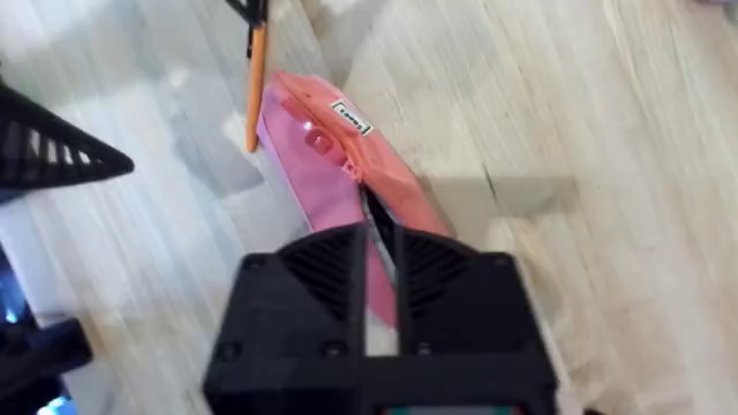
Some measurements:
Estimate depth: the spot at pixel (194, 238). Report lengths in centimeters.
39.1cm
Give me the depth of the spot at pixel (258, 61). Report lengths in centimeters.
36.9cm
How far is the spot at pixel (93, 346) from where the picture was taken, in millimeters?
407mm
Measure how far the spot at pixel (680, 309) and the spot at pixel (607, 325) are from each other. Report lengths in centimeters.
6.2cm
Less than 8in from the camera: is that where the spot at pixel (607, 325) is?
nope
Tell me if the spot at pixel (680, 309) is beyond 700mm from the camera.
nope
